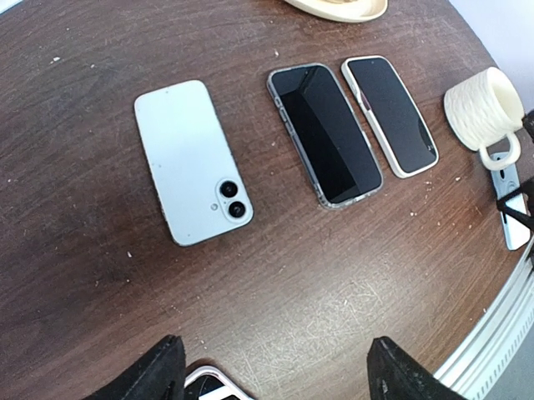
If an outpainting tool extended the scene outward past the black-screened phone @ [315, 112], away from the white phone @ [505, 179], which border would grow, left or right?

left

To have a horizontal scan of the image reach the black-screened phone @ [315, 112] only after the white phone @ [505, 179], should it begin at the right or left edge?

right

